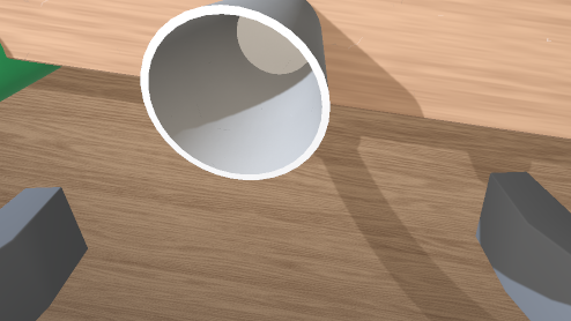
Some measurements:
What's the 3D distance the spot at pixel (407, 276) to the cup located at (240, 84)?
I'd say 4.9 feet.

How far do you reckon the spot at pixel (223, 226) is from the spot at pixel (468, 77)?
Close to 4.5 feet.

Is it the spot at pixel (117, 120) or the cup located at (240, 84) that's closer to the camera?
The cup located at (240, 84) is the nearer one.

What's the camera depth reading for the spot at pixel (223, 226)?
It's about 5.0 feet away.

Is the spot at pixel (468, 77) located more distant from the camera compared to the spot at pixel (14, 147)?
No.

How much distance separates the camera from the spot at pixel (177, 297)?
Depth: 6.0 feet.

